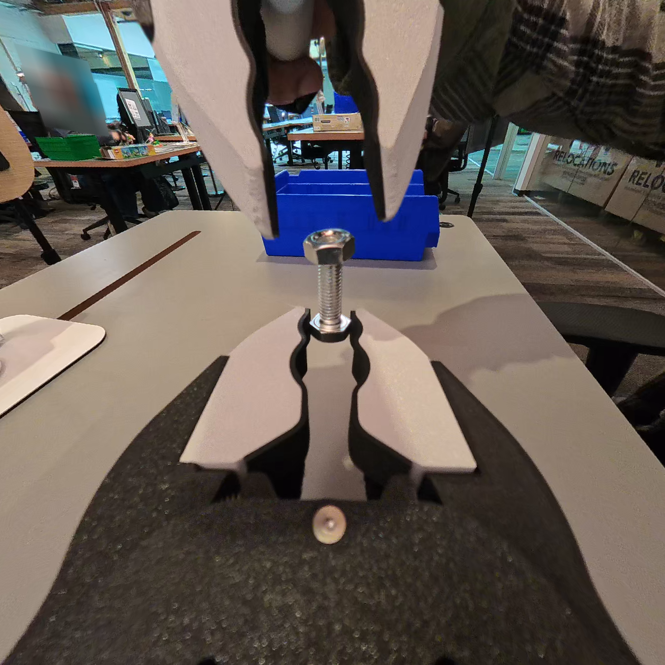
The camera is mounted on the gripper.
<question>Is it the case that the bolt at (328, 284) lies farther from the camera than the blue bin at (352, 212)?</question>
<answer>no</answer>
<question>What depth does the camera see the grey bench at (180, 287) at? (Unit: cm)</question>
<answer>40.8 cm</answer>
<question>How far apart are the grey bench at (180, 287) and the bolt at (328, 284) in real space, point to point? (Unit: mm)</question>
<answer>377 mm</answer>
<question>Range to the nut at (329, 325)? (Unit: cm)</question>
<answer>11.9 cm</answer>
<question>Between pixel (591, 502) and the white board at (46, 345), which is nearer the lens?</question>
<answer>pixel (591, 502)</answer>
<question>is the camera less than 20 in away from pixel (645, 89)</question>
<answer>yes</answer>
